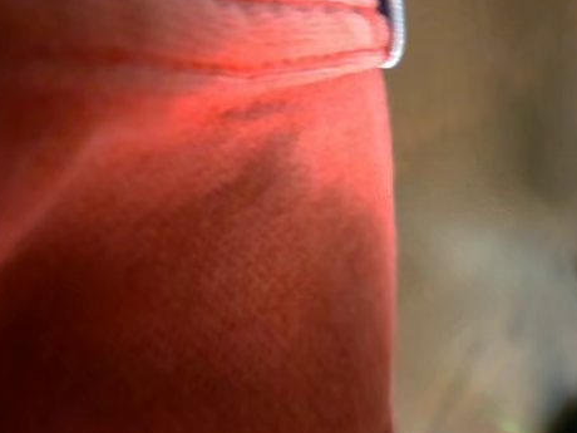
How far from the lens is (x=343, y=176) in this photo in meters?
0.254

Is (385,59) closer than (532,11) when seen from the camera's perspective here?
Yes

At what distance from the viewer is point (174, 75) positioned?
0.183 m

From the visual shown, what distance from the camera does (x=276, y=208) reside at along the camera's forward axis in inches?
8.76

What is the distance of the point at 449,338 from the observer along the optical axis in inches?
13.42

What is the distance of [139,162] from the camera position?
0.184 metres

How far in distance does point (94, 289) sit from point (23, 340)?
31 mm

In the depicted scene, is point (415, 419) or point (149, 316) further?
point (415, 419)

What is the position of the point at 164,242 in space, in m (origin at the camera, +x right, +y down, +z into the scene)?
(-0.057, 0.012, 0.185)

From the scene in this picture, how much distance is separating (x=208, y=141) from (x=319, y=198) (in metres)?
0.074

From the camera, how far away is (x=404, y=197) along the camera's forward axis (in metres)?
0.300

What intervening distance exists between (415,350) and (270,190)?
187 millimetres

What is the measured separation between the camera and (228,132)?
212 mm

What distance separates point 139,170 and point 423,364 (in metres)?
0.262

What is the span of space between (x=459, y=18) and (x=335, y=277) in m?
0.238

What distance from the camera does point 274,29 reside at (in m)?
0.211

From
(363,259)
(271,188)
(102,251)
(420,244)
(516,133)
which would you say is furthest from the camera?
(516,133)

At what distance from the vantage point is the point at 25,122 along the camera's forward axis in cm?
15.0

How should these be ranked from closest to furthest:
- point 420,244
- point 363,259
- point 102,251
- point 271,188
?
1. point 102,251
2. point 271,188
3. point 363,259
4. point 420,244

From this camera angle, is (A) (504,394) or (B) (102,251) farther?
(A) (504,394)

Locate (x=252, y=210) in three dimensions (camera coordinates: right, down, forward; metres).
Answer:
(-0.019, -0.003, 0.213)

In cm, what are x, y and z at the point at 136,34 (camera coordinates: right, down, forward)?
(-6.4, -7.7, 16.9)

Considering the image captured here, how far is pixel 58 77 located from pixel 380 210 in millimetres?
197
